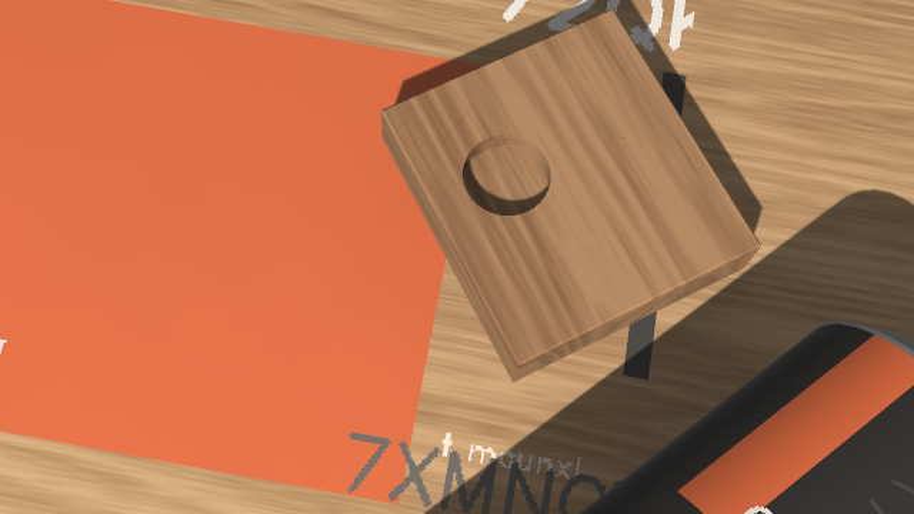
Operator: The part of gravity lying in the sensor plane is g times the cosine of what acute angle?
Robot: 70°
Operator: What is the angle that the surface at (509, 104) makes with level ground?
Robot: 0°
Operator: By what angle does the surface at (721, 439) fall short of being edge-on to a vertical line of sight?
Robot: 36°
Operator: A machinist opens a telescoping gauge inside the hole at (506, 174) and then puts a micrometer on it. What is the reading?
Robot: 1.8 cm
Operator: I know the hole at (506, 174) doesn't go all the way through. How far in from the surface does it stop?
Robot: 0.6 cm
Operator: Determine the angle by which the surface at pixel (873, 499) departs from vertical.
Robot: 89°
